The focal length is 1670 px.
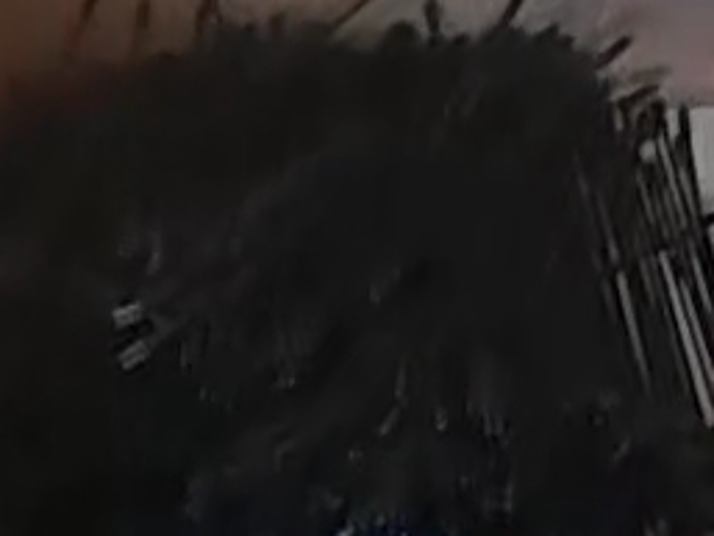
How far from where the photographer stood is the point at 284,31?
590 millimetres

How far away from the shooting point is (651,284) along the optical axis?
47.7 cm

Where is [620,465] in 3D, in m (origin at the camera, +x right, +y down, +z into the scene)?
(0.067, 0.050, 0.422)

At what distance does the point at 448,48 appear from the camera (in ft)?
1.92

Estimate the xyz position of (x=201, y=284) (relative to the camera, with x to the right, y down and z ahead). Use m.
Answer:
(-0.039, 0.004, 0.433)

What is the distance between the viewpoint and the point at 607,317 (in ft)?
1.50

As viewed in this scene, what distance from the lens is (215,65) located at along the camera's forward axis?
59.8cm

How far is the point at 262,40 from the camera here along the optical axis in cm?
58.9

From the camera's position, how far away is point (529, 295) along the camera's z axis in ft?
1.52

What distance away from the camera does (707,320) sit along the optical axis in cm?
46.3

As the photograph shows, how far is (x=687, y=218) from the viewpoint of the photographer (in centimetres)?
50.9

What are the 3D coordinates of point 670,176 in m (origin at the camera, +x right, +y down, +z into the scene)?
(0.100, -0.029, 0.529)
